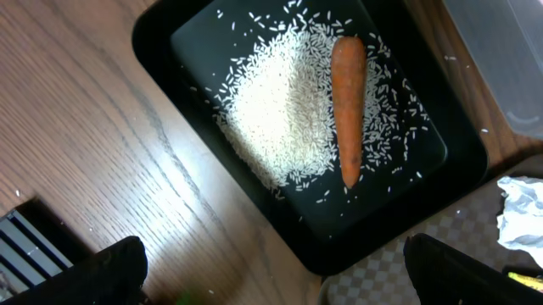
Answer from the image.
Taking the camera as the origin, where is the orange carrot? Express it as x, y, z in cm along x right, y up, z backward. (5.9, 7.9, -21.6)
